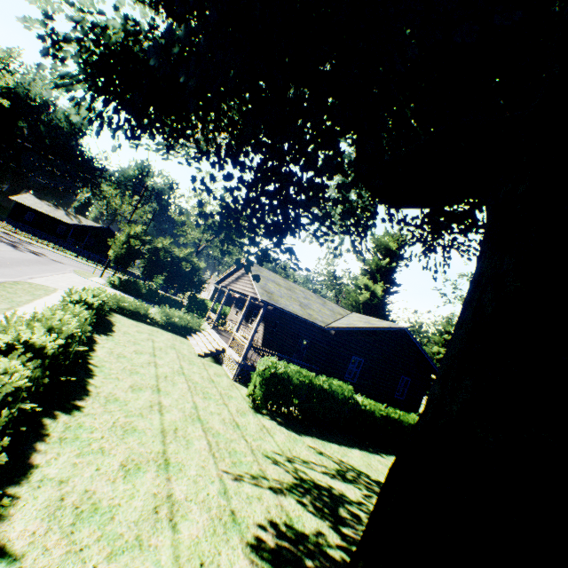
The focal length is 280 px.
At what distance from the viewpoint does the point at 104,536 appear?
4.29 metres

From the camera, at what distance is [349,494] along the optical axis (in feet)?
27.9

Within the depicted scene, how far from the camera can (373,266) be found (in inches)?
1359

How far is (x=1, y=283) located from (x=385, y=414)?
20531mm

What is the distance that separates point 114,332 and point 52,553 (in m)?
12.1

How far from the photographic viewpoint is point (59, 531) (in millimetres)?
4098

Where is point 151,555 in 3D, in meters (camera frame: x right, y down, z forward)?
(-2.01, 4.11, 4.31)

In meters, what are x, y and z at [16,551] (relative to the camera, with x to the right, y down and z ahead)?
(-3.43, 3.43, 3.64)

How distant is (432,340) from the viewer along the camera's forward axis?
56.2 meters

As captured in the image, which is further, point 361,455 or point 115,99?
point 361,455

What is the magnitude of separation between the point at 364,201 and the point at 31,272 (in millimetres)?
22535

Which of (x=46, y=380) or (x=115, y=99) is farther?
(x=46, y=380)

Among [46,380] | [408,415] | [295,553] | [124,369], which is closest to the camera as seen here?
[295,553]

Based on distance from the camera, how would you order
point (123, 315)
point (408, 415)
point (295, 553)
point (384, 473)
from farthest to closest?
point (123, 315)
point (408, 415)
point (384, 473)
point (295, 553)

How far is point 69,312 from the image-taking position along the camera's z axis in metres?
10.3

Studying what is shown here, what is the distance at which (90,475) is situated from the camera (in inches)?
207

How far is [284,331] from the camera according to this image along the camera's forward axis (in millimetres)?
22422

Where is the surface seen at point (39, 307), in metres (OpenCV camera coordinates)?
(-11.25, 1.08, 13.07)

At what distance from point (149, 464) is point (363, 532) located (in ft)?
16.8

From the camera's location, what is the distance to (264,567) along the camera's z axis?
4.91 metres

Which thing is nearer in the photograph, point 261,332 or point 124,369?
point 124,369

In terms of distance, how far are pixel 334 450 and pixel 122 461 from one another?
822cm

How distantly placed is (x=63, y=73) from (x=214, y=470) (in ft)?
28.2
